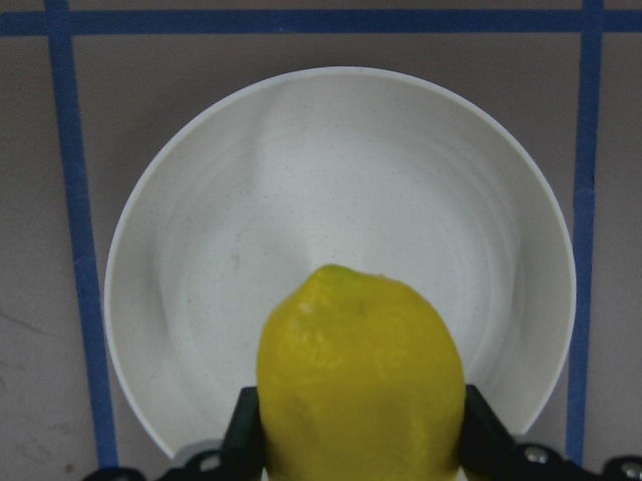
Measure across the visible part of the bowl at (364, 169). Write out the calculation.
Actual size ≈ 19.0 cm
Opposite edges: (107, 270), (568, 240)
Apparent size = sqrt((568 - 107)^2 + (270 - 240)^2) = 462 px
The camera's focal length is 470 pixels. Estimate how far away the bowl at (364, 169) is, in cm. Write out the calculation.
Distance = focal length * actual size / apparent size = 470 * 19.0 / 462 = 19.3 cm
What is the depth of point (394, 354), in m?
0.129
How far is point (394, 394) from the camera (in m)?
0.126
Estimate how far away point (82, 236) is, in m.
0.211
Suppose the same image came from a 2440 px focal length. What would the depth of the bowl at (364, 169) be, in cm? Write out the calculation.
Distance = focal length * actual size / apparent size = 2440 * 19.0 / 462 = 100.3 cm
